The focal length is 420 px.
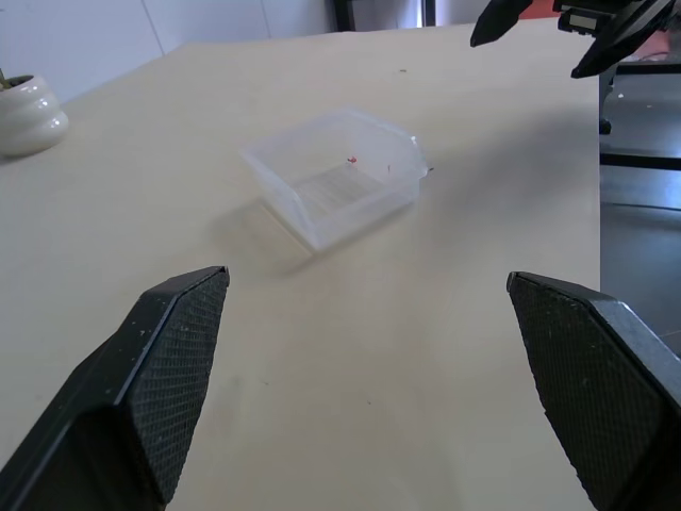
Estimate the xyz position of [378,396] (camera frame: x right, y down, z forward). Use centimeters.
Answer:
(1.7, 6.1, 18.5)

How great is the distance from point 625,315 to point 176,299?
0.077m

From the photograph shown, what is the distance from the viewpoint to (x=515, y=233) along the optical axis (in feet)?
0.843

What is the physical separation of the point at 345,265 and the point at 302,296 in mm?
34

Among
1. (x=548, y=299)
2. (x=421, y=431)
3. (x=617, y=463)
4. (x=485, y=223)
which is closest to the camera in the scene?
(x=617, y=463)

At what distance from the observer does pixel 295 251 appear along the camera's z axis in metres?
0.282

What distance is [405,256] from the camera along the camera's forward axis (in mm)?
258

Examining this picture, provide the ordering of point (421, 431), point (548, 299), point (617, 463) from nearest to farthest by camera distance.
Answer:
point (617, 463) → point (548, 299) → point (421, 431)

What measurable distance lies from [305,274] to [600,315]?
203mm

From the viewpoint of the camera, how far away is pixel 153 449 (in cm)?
6.3

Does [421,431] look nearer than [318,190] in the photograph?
Yes

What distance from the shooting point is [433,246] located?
261 millimetres

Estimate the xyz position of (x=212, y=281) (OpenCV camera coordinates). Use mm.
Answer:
(-28, 6, 93)

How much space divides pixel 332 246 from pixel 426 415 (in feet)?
0.445

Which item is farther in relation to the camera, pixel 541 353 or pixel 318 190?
pixel 318 190

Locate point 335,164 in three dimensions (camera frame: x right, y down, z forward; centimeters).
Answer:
(-0.3, -8.1, 37.0)

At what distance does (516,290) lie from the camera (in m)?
0.100

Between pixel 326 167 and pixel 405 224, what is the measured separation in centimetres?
11.5

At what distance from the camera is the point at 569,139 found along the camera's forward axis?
336mm

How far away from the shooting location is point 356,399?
0.610ft

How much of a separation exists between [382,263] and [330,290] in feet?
0.119

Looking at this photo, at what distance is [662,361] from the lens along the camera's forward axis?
6.1 centimetres
